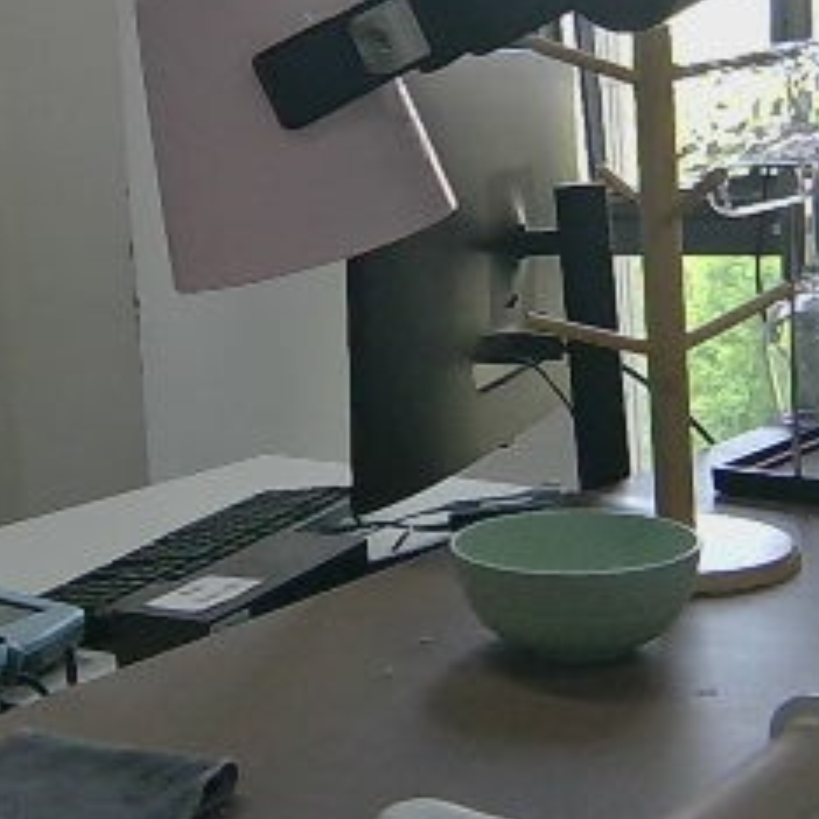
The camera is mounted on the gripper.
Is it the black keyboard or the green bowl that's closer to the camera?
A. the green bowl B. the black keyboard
A
